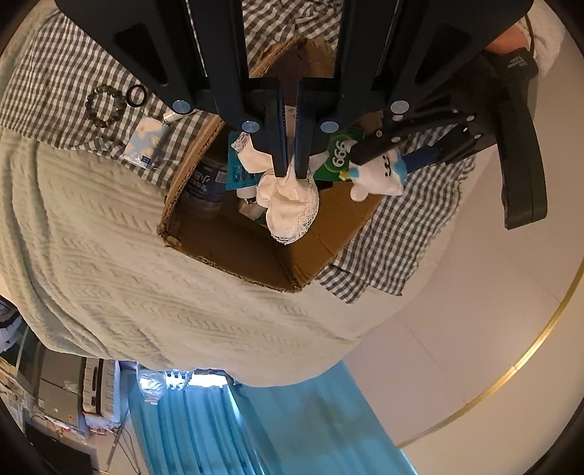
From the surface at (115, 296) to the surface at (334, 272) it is 47 centimetres.
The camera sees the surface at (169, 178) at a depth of 31 centimetres.
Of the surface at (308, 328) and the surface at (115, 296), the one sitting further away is the surface at (308, 328).
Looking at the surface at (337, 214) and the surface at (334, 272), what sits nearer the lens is the surface at (337, 214).
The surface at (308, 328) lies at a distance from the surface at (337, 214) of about 36 centimetres.
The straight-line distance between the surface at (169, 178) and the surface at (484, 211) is 74 centimetres.
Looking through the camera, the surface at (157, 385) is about 110 centimetres away.
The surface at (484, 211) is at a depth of 46 centimetres.
